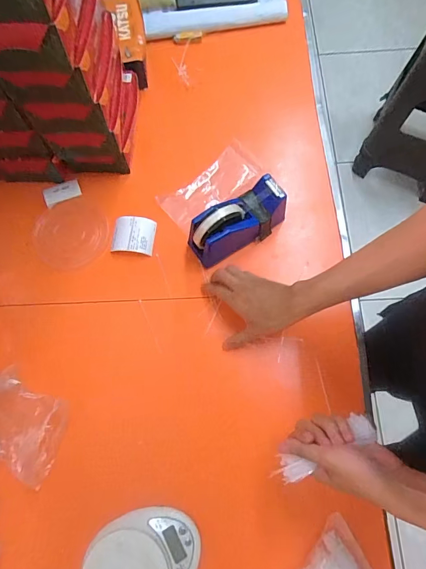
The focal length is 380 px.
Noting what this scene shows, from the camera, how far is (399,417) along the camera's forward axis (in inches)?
26.93

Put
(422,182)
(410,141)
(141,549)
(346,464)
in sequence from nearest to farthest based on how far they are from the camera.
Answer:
(346,464), (141,549), (410,141), (422,182)

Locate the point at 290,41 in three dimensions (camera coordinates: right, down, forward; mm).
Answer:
(157, -488, 768)

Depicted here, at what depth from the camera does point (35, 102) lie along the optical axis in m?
0.504

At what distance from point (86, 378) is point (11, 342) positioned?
0.419ft

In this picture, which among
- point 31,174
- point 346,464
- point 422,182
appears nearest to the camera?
point 346,464

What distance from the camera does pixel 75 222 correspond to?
0.659 m

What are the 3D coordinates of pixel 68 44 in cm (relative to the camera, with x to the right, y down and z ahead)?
(-16.0, -26.7, 42.4)

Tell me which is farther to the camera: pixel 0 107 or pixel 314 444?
pixel 0 107

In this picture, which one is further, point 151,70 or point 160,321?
point 151,70

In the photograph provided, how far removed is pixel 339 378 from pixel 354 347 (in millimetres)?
51

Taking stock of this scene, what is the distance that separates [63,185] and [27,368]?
314 mm

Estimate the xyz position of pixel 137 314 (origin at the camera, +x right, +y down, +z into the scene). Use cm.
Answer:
(-12.0, 4.7, 60.7)

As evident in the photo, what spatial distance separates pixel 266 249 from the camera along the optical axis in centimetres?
63.4

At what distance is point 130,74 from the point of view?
26.60 inches

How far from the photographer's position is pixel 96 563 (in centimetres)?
46.1

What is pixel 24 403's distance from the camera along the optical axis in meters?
0.532

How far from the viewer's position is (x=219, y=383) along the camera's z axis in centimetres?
59.3

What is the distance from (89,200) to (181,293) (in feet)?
0.796

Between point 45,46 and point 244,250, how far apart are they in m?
0.379

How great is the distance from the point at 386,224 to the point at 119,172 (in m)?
1.134

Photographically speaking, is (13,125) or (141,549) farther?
(13,125)

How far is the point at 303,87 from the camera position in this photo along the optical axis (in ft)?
2.492
